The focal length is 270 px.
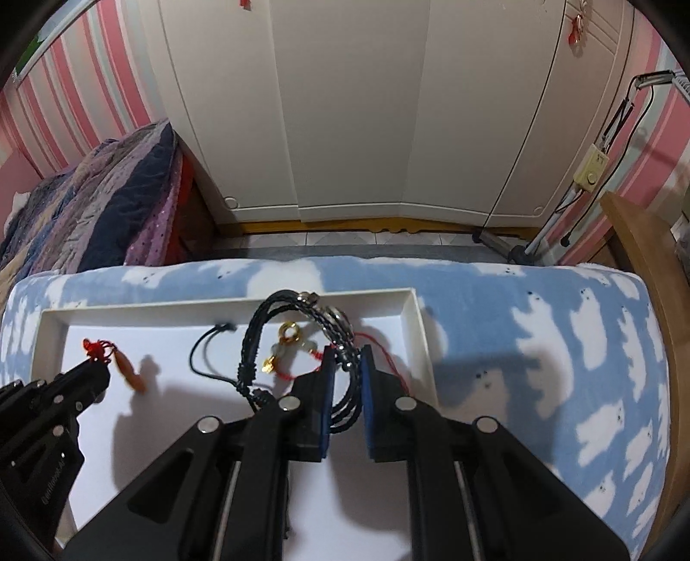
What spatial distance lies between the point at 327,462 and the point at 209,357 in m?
0.097

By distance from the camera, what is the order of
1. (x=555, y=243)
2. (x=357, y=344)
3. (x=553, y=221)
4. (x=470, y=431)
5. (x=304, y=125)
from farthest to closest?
(x=555, y=243)
(x=553, y=221)
(x=304, y=125)
(x=357, y=344)
(x=470, y=431)

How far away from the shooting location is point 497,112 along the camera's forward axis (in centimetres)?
60.6

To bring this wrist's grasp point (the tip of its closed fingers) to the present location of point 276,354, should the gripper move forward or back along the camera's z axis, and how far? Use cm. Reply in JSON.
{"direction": "forward", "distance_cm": 2.2}

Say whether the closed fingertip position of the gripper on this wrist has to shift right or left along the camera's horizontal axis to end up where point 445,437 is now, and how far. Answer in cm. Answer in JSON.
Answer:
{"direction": "right", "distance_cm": 2.5}

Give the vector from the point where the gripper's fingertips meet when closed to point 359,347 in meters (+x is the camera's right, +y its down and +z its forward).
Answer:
(0.007, 0.001, 0.025)

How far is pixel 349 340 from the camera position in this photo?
0.125 m

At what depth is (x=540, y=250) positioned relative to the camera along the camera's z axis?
1109mm

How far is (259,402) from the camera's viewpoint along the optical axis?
0.388ft

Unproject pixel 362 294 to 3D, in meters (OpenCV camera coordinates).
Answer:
(0.008, 0.005, 0.138)

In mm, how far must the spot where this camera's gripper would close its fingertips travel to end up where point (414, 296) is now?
46

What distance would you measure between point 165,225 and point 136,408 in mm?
690

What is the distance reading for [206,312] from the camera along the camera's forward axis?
0.472ft

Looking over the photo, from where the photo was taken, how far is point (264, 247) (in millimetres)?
1128

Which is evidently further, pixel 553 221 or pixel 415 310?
pixel 553 221

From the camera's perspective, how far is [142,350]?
14.8 cm

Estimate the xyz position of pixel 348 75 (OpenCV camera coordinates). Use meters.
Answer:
(0.008, -0.573, 0.566)

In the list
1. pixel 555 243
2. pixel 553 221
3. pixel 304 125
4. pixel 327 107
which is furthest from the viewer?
pixel 555 243

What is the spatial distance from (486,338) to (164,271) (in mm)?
251

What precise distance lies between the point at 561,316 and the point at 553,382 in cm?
5.6

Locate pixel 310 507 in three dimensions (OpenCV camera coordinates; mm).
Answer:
(-20, 126, 109)

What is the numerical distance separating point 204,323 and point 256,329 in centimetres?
5.7

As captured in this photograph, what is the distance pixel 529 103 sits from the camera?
0.543 meters

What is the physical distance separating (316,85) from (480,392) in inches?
31.03

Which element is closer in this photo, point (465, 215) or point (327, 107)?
point (327, 107)

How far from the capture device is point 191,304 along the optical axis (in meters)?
0.135

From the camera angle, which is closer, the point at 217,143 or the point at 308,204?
the point at 217,143
